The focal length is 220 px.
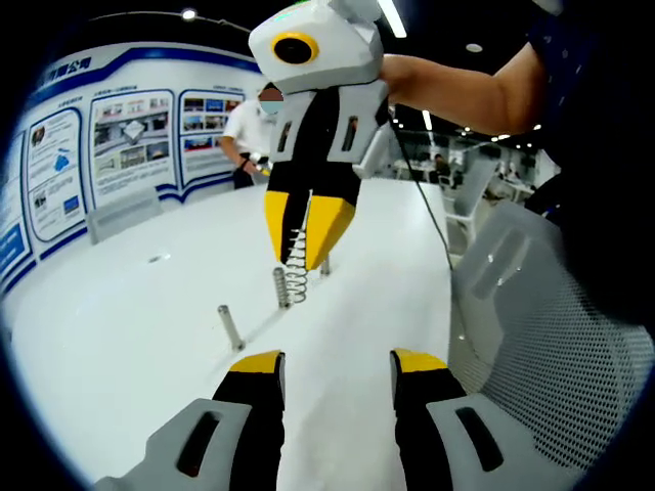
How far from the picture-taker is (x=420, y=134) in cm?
421.3

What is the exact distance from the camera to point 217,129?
1942mm

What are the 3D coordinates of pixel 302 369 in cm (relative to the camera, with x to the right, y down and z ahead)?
(-3.1, 11.8, 19.0)

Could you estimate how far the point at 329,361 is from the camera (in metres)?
0.201

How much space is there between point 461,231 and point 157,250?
4.588ft

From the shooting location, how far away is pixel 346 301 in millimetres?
292

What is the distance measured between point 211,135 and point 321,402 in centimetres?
263.4

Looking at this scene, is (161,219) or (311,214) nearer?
(311,214)

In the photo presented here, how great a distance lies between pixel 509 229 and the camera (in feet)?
0.782

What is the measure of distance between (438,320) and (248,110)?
5.433 ft

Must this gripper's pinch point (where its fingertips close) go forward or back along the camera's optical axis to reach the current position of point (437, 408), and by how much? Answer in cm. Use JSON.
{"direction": "back", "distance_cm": 6.2}

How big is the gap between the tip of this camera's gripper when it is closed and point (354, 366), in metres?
0.100

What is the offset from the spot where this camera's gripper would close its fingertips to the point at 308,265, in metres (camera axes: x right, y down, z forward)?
(-0.019, -0.050, 0.016)

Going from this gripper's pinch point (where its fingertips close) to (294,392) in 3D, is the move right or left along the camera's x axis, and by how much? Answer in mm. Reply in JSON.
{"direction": "left", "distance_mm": 39}

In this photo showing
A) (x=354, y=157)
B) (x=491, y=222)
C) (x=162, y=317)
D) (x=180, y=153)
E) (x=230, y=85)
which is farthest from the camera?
(x=230, y=85)

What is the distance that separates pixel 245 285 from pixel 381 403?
10.19 inches

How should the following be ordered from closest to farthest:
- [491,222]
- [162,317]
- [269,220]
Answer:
[269,220] → [162,317] → [491,222]

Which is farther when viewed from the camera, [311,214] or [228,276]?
[228,276]

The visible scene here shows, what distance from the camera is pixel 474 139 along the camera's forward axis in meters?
3.867

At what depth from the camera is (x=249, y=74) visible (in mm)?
2009

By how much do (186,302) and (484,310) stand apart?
426mm

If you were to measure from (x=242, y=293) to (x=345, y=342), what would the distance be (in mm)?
174

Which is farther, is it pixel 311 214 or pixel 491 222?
pixel 491 222

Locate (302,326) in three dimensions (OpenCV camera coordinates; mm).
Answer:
(-37, 91, 247)

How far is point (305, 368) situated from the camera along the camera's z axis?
7.55 inches

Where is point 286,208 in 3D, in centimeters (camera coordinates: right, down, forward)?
(-3.0, -2.7, 13.4)

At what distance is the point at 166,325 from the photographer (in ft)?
0.724
